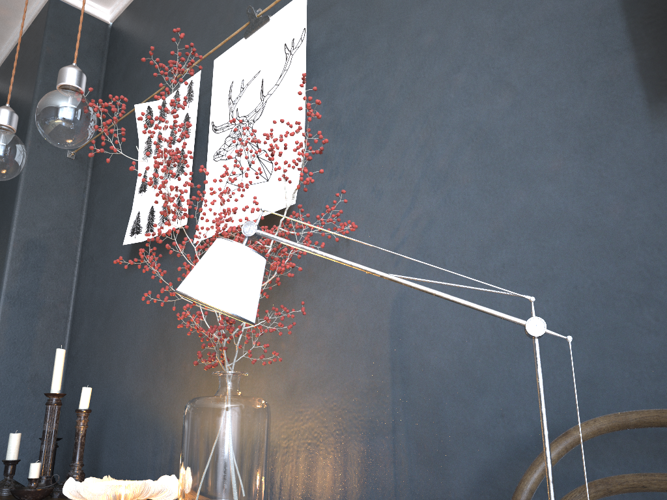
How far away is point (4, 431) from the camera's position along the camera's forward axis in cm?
231

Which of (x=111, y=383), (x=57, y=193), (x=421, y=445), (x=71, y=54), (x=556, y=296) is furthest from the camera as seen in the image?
(x=71, y=54)

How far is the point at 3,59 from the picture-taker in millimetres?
3318

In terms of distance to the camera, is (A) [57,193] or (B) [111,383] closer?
(B) [111,383]

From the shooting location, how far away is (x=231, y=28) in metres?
2.07

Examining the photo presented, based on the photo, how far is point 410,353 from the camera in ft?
3.95

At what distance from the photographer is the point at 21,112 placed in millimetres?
2778

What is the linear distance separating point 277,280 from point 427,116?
19.9 inches

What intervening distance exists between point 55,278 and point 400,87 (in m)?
1.90

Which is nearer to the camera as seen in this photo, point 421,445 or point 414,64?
point 421,445

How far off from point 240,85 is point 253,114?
0.15 m

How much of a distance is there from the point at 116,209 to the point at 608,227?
2055mm

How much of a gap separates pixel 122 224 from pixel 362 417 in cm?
155

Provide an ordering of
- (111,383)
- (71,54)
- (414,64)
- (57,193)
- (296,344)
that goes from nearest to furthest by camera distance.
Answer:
(414,64) < (296,344) < (111,383) < (57,193) < (71,54)

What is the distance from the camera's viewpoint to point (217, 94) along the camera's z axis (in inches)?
72.4

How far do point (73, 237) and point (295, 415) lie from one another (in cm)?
174

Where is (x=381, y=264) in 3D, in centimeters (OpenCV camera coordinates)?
(11, 1, 131)

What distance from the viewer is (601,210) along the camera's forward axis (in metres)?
0.98

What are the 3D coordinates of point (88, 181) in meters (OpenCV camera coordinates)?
(-1.17, -0.37, 2.77)

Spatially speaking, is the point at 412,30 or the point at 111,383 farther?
the point at 111,383

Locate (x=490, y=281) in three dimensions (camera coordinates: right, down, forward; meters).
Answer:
(0.30, 0.04, 1.11)

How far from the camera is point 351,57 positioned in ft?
5.07

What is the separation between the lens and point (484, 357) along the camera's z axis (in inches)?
42.5
